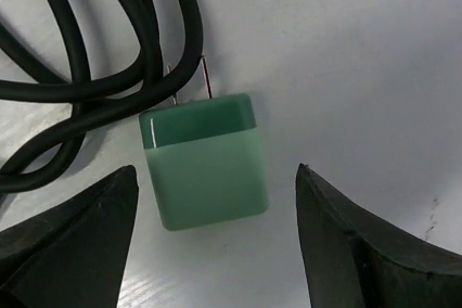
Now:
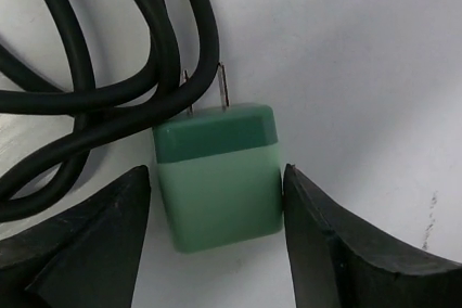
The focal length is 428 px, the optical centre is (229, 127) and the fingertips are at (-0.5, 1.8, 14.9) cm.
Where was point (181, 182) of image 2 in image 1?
[165, 165]
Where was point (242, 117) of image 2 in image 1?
[220, 104]
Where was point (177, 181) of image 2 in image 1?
[161, 164]
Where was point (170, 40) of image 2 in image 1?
[151, 37]
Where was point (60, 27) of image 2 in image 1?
[60, 27]
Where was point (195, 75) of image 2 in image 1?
[178, 68]
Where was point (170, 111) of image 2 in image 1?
[153, 99]
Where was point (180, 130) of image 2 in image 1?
[162, 117]
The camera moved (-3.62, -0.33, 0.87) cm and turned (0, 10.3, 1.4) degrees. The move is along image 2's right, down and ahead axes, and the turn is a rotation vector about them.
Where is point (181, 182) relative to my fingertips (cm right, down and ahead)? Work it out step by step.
Match in image 1: (165, 165)
Lens distortion: small
Without the rotation = (165, 165) rotated by (0, -10.3, -1.4) degrees = (84, 169)
Disparity in x = 84 - 181 = -97 px
Pixels from centre = 84 - 229 = -145 px
Depth = (focal length · move right - pixels from centre · move ahead) / disparity = (428 · (-3.62) - (-145) · 0.87) / (-97) = (-1549.36 - (-126.15)) / (-97) = -1423.21 / (-97) = 14.7 cm
Right of the camera = (x - centre x) · depth / focal length = (181 - 229) · 14.7 / 428 = -1.6 cm
Down from the camera = (y - centre y) · depth / focal length = (182 - 127) · 14.7 / 428 = 1.9 cm
Offset = (right, down, depth) - fingertips = (-1.6, 1.9, 14.7) - (-0.5, 1.8, 14.9) = (-1.1, 0.1, -0.2) cm
Between the fingers? yes
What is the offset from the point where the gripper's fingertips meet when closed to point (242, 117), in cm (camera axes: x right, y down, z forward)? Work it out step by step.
Match in image 1: (220, 104)
Lens distortion: small
Without the rotation = (220, 104) rotated by (0, -10.3, -1.4) degrees = (141, 105)
Disparity in x = 141 - 242 = -101 px
Pixels from centre = 141 - 229 = -88 px
Depth = (focal length · move right - pixels from centre · move ahead) / disparity = (428 · (-3.62) - (-88) · 0.87) / (-101) = (-1549.36 - (-76.56)) / (-101) = -1472.8 / (-101) = 14.6 cm
Right of the camera = (x - centre x) · depth / focal length = (242 - 229) · 14.6 / 428 = 0.4 cm
Down from the camera = (y - centre y) · depth / focal length = (117 - 127) · 14.6 / 428 = -0.3 cm
Offset = (right, down, depth) - fingertips = (0.4, -0.3, 14.6) - (-0.5, 1.8, 14.9) = (0.9, -2.1, -0.3) cm
Between the fingers? maybe
